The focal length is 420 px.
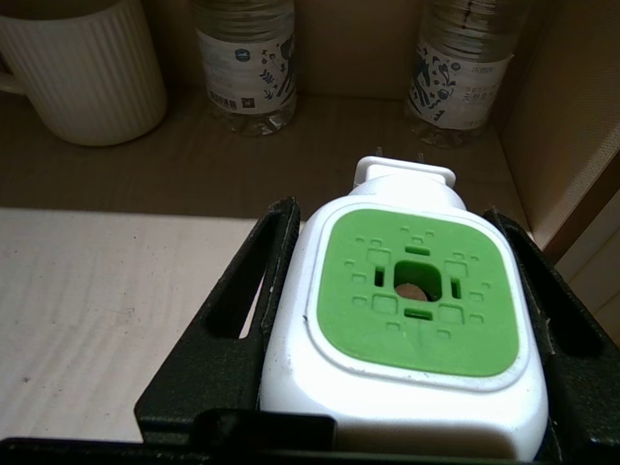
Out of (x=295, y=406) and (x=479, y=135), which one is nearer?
(x=295, y=406)

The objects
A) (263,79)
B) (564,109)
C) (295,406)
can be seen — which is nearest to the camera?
(295,406)

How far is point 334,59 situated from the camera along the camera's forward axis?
1.198ft

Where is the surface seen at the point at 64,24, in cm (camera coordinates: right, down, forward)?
(-15.4, -13.1, 27.9)

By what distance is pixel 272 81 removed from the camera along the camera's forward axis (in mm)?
327

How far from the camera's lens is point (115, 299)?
0.266 metres

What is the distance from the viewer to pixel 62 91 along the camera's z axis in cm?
31.7

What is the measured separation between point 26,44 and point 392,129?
0.267 meters

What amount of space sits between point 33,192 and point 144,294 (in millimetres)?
136

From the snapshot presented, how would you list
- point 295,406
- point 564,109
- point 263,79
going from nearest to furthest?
point 295,406, point 564,109, point 263,79

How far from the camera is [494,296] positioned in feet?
0.241

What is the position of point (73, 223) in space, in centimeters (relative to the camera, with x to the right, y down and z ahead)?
(-16.4, -0.6, 30.8)

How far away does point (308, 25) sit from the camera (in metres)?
0.345

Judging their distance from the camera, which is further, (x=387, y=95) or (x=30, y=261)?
(x=387, y=95)

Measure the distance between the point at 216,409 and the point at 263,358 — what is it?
0.043 feet

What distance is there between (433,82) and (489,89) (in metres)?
0.041

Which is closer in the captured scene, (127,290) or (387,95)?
(127,290)

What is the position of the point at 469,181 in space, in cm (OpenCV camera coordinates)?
(12.6, -4.0, 32.0)

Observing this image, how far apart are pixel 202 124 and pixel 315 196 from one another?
13.0cm

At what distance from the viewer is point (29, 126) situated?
0.376 meters

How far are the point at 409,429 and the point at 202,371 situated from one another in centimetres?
3.5

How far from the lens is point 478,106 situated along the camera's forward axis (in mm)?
310

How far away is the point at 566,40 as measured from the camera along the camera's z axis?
25.9cm
